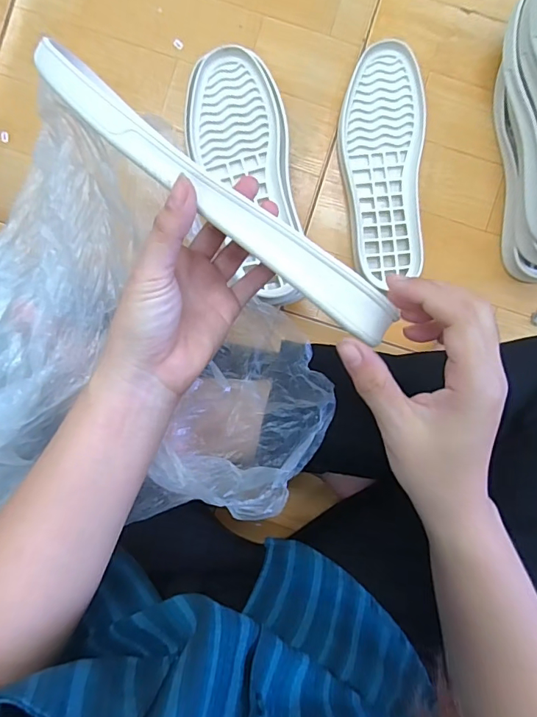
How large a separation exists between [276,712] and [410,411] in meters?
0.181

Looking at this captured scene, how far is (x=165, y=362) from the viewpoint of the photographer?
0.289 meters

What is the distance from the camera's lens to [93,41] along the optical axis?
53.7 centimetres

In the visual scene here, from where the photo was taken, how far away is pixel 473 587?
0.896 feet

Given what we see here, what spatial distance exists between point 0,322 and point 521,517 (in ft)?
1.349

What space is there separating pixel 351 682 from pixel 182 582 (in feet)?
0.476

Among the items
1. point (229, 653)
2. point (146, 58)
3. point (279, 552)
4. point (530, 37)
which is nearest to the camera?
point (229, 653)

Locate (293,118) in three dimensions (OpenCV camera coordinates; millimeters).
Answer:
(29, -280, 546)

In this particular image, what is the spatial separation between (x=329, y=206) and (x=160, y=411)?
35.4cm

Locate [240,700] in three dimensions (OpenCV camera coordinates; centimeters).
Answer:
(-1.4, 17.3, 23.7)

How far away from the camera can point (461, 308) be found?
0.246 metres

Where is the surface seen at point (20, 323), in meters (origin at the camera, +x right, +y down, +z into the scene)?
(-0.175, -0.025, 0.331)

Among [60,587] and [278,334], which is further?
[278,334]

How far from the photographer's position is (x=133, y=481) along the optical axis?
30.3cm

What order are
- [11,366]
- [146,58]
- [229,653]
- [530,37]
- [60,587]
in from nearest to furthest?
[229,653], [60,587], [11,366], [530,37], [146,58]

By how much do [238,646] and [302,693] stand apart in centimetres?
5.6

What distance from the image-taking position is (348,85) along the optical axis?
53.4 centimetres

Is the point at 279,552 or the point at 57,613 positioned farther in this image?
the point at 279,552

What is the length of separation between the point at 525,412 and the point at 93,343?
1.051 ft

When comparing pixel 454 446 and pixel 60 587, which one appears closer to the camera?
pixel 454 446

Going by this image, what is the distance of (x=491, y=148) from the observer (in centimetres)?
54.4

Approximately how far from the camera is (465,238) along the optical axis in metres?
0.546

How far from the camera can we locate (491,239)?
0.546 m
